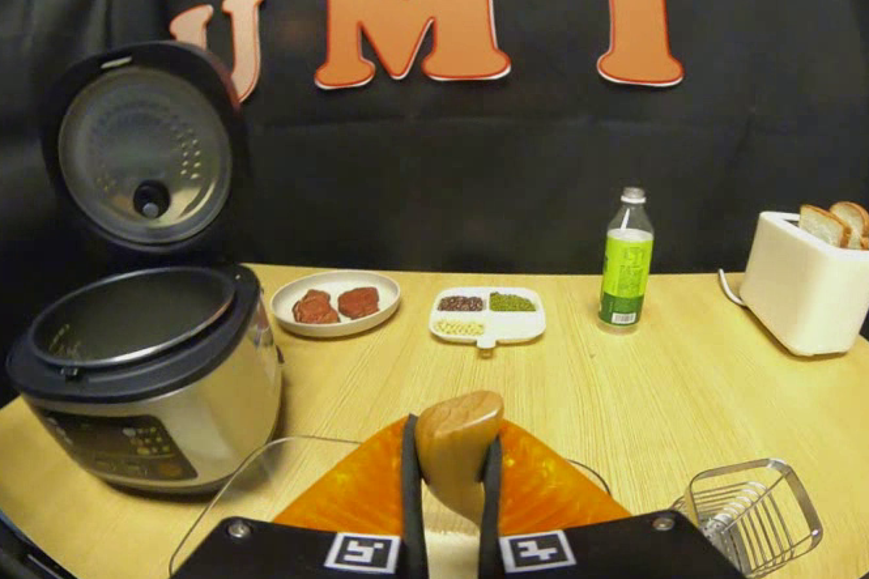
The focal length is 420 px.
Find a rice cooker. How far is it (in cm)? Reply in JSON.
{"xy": [148, 374], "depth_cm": 20.4}
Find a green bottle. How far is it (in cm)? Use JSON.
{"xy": [626, 260], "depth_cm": 49.0}
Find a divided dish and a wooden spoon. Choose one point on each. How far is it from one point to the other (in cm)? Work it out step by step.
Divided dish: pixel (489, 314), depth ~ 57.5 cm
Wooden spoon: pixel (455, 459), depth ~ 10.7 cm
Difference across the image ~ 7.5 cm
Depth difference = 57.5 - 10.7 = 46.8 cm
Straight-line distance = sqrt(difference across the image**2 + depth difference**2) = sqrt(7.5**2 + 46.8**2) = 47.4 cm
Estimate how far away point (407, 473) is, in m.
0.097
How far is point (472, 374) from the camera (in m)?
0.448
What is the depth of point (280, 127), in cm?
77.1
